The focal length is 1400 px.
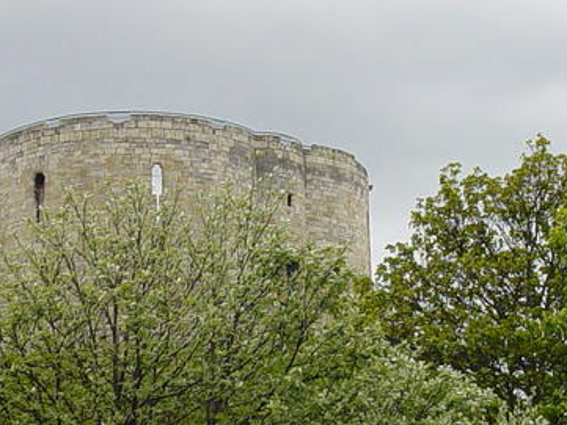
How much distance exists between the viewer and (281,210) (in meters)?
58.3

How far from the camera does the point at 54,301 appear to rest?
58.5 ft

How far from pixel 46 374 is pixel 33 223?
3.10 meters

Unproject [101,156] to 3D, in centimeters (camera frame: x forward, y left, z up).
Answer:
(5740, 750, 233)

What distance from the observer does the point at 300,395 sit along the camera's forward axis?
716 inches

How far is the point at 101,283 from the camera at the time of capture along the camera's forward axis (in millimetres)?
18447

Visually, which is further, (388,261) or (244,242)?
(388,261)

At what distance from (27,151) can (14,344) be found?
42.1 meters

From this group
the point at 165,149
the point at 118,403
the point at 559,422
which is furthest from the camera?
the point at 165,149

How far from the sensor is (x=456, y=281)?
3300 cm

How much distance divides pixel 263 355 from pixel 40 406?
2988 mm

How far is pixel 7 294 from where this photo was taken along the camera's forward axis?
736 inches

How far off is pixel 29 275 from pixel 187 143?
129 feet

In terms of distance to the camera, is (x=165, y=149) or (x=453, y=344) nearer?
(x=453, y=344)

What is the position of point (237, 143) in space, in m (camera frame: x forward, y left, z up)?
(59.71, 1.95, 2.95)

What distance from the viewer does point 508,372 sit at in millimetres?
31738

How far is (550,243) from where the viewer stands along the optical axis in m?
31.5

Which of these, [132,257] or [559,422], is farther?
[559,422]

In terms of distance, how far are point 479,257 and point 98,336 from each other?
1633 cm

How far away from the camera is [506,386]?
104ft

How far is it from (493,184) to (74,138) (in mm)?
27655

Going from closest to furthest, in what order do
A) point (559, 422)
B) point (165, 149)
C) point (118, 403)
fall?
point (118, 403)
point (559, 422)
point (165, 149)

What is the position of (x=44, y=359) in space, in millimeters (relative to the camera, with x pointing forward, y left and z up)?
(17631, 3023, -1870)
